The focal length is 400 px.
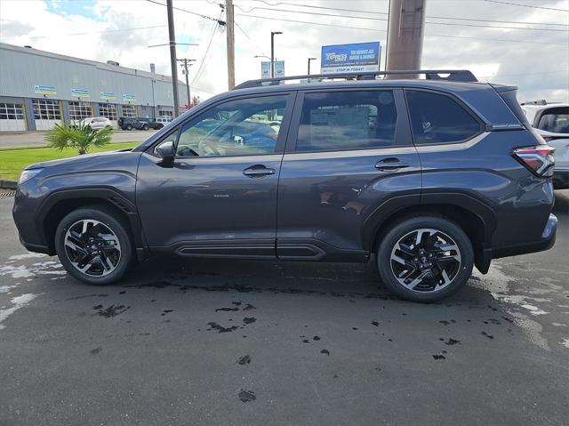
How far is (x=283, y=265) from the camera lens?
4.48 metres

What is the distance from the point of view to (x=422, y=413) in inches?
86.3

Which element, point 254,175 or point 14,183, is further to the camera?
point 14,183

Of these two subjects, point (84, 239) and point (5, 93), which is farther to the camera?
point (5, 93)

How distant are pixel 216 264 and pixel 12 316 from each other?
1.94 meters

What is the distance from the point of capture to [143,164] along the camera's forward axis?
142 inches

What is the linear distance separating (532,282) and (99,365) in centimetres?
404

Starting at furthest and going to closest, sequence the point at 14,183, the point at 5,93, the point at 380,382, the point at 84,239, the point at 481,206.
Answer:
the point at 5,93, the point at 14,183, the point at 84,239, the point at 481,206, the point at 380,382

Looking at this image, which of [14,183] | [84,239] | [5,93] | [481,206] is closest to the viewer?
[481,206]

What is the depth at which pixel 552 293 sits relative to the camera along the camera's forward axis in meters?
3.79

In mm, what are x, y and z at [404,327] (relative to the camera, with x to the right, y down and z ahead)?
(933, 895, 3107)

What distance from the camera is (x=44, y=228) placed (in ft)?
12.6

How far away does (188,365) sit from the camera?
2.62 metres

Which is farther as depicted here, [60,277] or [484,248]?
[60,277]

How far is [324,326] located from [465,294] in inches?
59.6

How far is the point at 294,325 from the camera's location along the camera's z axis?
316 cm

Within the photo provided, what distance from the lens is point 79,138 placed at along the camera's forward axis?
10.2 metres

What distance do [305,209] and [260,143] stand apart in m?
0.72

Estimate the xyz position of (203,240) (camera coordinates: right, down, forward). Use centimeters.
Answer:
(-74, 25, 361)

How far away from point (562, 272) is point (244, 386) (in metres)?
3.80

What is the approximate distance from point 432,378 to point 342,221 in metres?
1.38

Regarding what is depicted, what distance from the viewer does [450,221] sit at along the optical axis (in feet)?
11.2

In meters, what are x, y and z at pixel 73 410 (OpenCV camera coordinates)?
(-1.18, 1.10, 2.22)
